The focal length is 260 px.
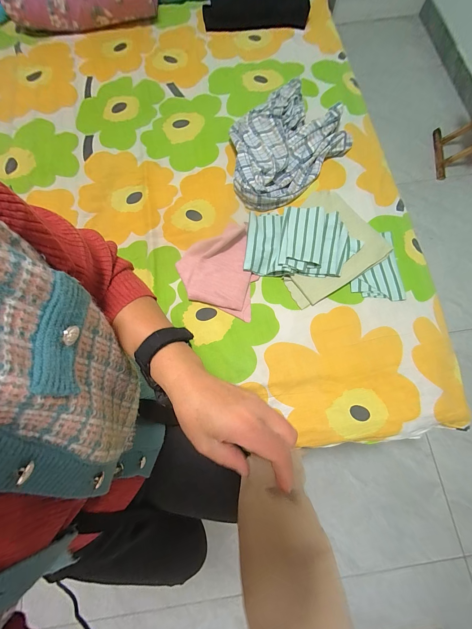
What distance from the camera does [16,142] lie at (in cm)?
81.2

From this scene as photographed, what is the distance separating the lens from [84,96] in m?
0.871

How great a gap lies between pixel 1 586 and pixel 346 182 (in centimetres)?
94.3

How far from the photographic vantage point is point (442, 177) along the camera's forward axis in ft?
4.516

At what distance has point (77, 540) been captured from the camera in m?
0.368

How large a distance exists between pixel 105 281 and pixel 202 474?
15.01 inches

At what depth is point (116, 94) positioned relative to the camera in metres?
0.862

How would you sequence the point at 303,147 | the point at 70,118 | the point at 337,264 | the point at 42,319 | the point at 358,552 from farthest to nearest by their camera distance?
the point at 358,552 > the point at 70,118 > the point at 303,147 > the point at 337,264 > the point at 42,319

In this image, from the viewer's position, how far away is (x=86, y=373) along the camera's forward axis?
0.235 m

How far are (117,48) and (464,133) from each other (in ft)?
5.517

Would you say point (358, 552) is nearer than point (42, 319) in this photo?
No

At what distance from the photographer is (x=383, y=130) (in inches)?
53.19

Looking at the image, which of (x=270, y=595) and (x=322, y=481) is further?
(x=322, y=481)

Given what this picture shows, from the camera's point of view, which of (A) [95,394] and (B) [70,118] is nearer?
(A) [95,394]

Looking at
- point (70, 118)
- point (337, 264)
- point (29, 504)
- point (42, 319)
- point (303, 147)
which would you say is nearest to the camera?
point (42, 319)

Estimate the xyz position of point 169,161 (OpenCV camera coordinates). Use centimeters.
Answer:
(-20.8, -47.7, 79.6)

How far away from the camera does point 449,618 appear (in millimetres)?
914

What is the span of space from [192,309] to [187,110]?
2.246 feet

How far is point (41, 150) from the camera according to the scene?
0.821 m

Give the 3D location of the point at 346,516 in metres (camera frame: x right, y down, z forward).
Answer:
(0.441, 0.802, 1.015)

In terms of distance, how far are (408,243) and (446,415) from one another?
44.0cm

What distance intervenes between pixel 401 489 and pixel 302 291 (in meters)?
1.000

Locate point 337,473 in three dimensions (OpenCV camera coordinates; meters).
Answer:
(0.410, 0.644, 1.036)
